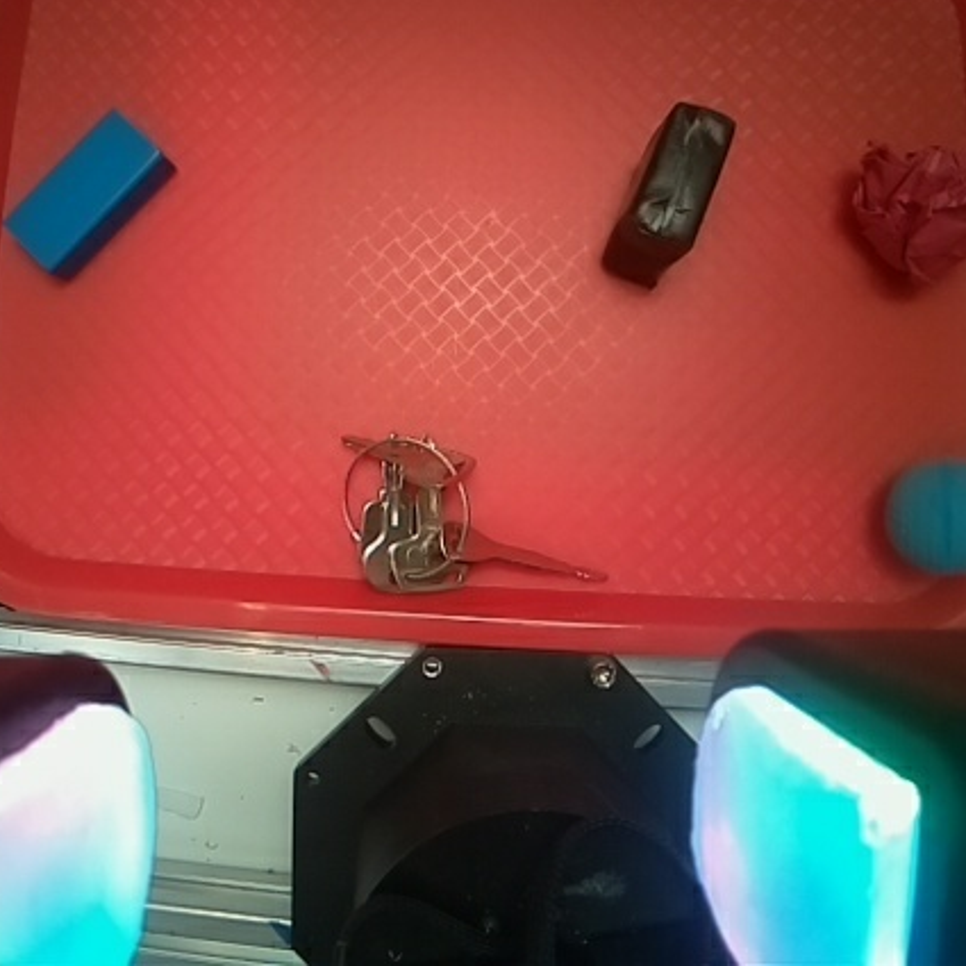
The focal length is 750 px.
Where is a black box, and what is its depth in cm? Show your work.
Position in the image: (667, 194)
Opposite edges: (632, 283), (708, 111)
Size in pixels = √((708 - 632)² + (283 - 111)²) = 188 px
Real size ≈ 6.2 cm
Depth = focal length · real size / size in pixels = 750 · 6.2 / 188 = 24.7 cm
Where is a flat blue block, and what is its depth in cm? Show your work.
Position in the image: (87, 189)
Opposite edges: (29, 256), (146, 139)
Size in pixels = √((146 - 29)² + (256 - 139)²) = 165 px
Real size ≈ 6.3 cm
Depth = focal length · real size / size in pixels = 750 · 6.3 / 165 = 28.6 cm
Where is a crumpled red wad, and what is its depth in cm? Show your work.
Position in the image: (928, 214)
Opposite edges: (887, 266), (951, 151)
Size in pixels = √((951 - 887)² + (266 - 151)²) = 132 px
Real size ≈ 4.4 cm
Depth = focal length · real size / size in pixels = 750 · 4.4 / 132 = 25.0 cm
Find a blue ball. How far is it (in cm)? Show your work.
Position in the image: (951, 514)
Opposite edges: (950, 460), (950, 573)
Size in pixels = 573 - 460 = 113 px
Real size ≈ 4.0 cm
Depth = focal length · real size / size in pixels = 750 · 4.0 / 113 = 26.5 cm
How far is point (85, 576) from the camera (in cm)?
27.4
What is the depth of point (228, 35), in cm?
29.1
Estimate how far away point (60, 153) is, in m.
0.29
